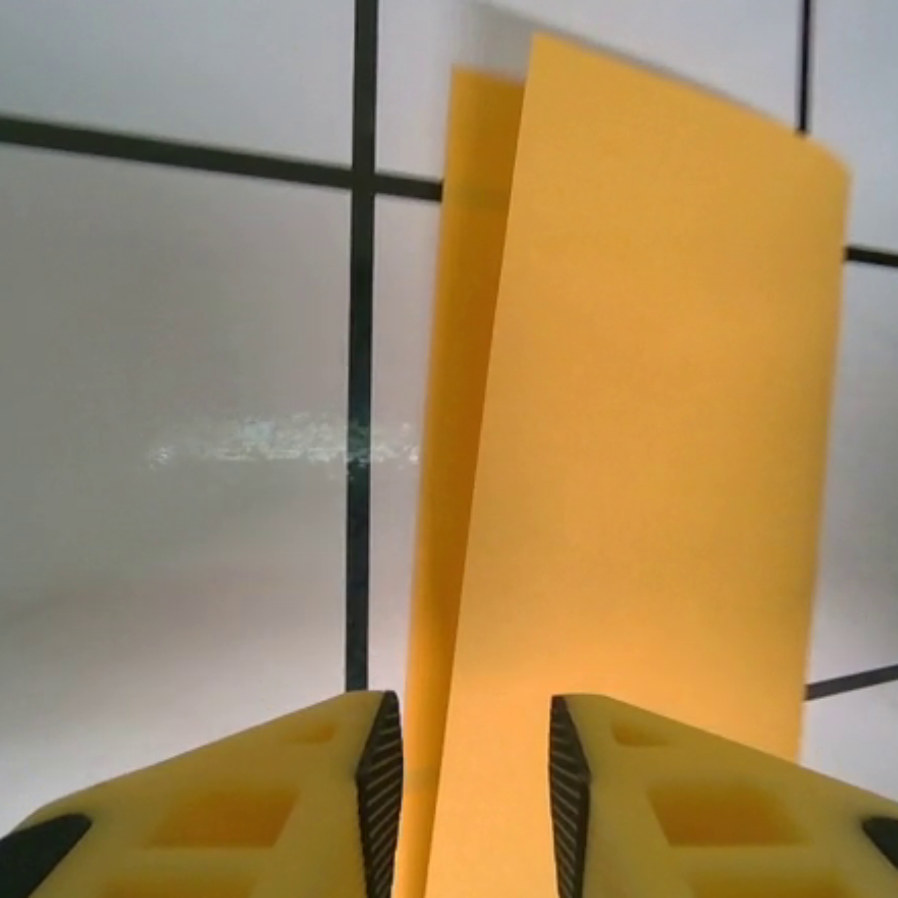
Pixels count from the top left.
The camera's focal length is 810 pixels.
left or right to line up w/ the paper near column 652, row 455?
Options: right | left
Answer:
right
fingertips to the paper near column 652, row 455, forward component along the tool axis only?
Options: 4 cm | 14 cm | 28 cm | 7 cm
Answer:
7 cm
